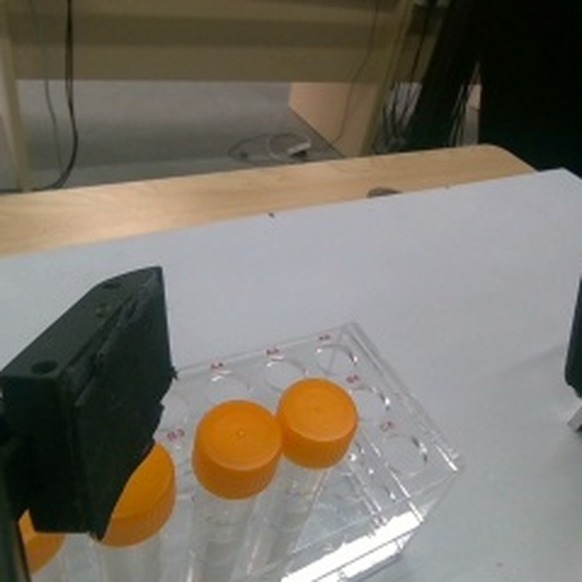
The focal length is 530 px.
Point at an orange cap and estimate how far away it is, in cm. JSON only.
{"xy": [238, 442], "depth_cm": 12.3}
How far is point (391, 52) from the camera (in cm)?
171.3
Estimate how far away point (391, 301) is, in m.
0.370
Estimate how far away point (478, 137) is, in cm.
156.5
